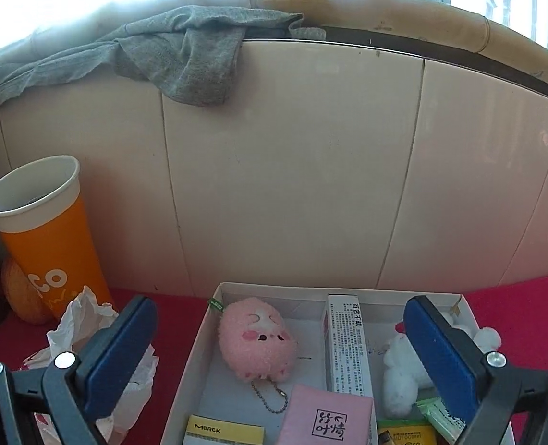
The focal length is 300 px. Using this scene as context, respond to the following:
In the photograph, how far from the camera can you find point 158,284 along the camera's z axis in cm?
29.7

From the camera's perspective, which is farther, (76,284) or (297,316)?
(297,316)

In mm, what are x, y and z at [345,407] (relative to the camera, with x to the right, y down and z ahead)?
(40, 106, 142)

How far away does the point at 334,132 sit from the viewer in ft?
0.693

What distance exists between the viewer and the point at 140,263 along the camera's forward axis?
0.922ft

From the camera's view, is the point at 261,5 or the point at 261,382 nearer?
the point at 261,5

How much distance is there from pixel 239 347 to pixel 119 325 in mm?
147

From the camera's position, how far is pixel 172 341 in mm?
259

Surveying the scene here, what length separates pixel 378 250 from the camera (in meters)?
0.273

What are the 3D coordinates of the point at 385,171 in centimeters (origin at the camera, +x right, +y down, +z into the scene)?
(9.1, -4.1, 22.9)

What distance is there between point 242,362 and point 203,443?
7.3 cm

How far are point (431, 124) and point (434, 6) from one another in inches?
4.42

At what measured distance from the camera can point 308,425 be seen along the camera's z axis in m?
0.133

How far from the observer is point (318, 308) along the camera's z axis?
276 millimetres

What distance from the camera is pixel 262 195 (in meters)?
0.240

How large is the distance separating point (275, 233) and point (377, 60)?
0.543ft

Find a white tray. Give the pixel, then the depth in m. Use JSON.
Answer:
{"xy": [307, 369], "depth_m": 0.239}

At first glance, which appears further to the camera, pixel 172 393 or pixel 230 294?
pixel 230 294
